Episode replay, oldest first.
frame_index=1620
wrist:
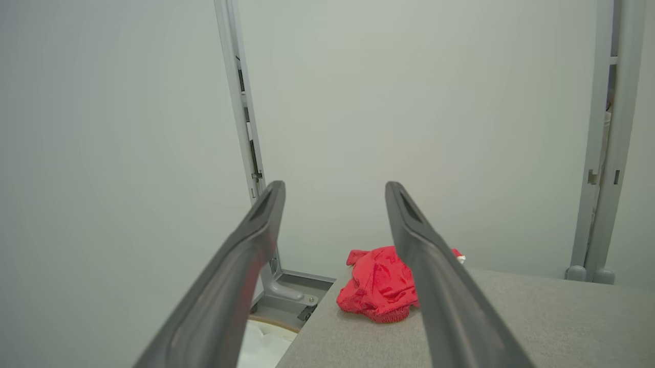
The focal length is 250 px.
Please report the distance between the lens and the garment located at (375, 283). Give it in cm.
Approx. 42.1 cm
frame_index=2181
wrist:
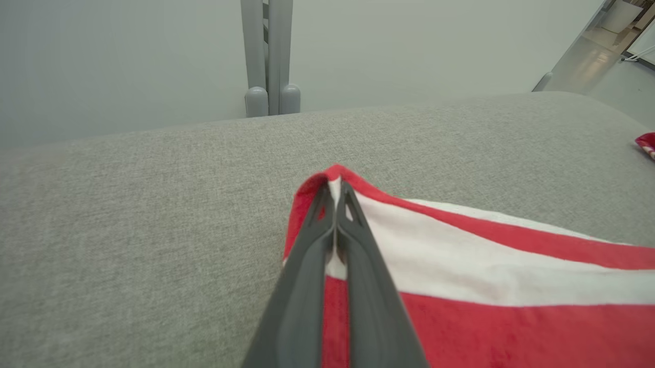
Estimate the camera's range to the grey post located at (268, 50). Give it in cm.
Approx. 44.0 cm
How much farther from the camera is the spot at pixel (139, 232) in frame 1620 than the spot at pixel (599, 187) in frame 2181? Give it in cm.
35.8 cm
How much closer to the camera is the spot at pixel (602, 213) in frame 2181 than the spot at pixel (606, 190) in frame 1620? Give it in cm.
39.0 cm
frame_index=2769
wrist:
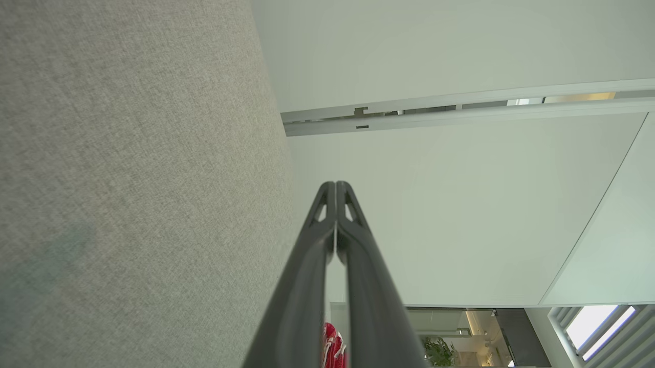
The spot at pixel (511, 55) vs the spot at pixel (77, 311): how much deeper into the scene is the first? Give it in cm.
Approx. 44.8 cm
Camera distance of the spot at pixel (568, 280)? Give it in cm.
Approx. 94.9 cm
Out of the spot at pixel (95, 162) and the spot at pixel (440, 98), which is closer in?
The spot at pixel (95, 162)
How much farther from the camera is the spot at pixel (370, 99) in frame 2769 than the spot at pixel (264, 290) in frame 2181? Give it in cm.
54.9 cm
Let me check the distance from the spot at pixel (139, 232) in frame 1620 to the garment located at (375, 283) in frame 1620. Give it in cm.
Approx. 53.0 cm
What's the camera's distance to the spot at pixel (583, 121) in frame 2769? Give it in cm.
Approx. 63.7 cm
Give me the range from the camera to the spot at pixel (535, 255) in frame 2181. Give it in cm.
Approx. 12.1 cm
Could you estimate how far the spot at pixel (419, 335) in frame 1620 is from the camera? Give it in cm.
Approx. 34.5 cm
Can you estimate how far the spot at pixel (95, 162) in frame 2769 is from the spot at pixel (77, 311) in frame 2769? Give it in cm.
Approx. 7.3 cm
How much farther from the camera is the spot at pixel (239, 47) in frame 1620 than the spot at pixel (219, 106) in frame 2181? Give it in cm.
32.5 cm
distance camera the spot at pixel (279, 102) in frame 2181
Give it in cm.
Approx. 51.3 cm
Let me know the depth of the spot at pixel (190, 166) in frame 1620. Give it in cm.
Approx. 66.8 cm
